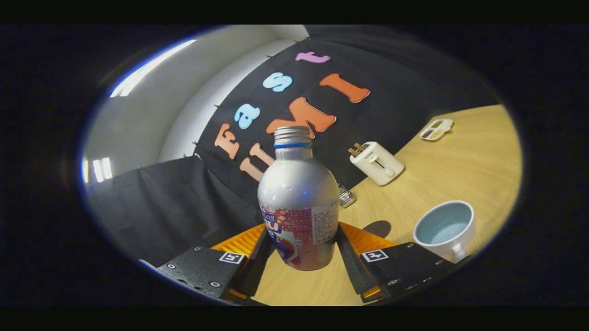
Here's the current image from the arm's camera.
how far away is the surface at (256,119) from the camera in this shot 100.0 centimetres.
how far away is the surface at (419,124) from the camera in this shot 61.4 centimetres.
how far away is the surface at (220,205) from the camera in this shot 118.9 centimetres.
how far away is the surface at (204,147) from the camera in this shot 129.6 centimetres.
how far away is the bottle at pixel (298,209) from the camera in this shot 9.5 centimetres.
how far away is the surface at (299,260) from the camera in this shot 11.3 centimetres.
